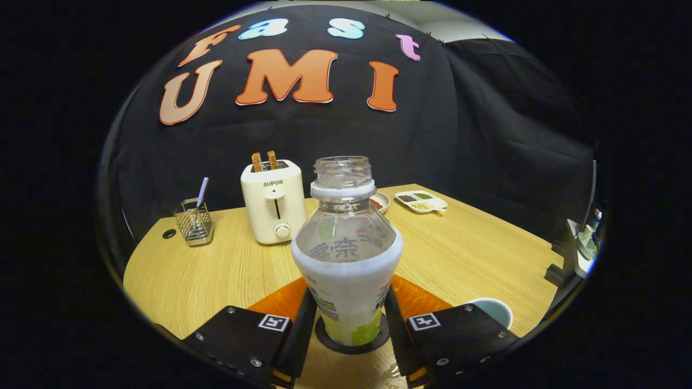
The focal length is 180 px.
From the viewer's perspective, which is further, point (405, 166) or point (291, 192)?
point (405, 166)

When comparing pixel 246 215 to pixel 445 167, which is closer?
pixel 246 215

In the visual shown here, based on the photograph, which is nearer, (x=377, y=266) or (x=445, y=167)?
(x=377, y=266)

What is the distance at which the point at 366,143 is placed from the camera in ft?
2.06

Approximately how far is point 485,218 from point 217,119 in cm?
89.5

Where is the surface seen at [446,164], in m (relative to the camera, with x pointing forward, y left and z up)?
(0.864, -0.520, 0.236)

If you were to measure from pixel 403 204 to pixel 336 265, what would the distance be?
45.8 centimetres

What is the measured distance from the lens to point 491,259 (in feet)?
0.86

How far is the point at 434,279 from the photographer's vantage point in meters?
0.23

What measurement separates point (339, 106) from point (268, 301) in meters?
0.63

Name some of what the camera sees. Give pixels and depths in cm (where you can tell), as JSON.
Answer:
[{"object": "uncapped clear bottle", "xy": [346, 259]}, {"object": "dark round coaster", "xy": [354, 348]}, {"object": "divided tray", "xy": [421, 201], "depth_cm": 50.6}, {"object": "wire holder", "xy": [195, 222]}, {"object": "wooden table", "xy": [216, 275], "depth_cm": 20.1}, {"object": "cream toaster", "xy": [273, 208], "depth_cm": 27.7}]

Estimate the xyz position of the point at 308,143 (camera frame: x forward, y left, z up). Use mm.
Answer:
(541, 143, 219)

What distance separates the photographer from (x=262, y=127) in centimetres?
45.4

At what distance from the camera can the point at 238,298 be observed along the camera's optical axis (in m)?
0.17

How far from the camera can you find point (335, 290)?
7.9 centimetres

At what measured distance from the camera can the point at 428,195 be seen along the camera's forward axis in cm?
57.5

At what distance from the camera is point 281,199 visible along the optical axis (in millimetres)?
278

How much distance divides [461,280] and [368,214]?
26.2 cm
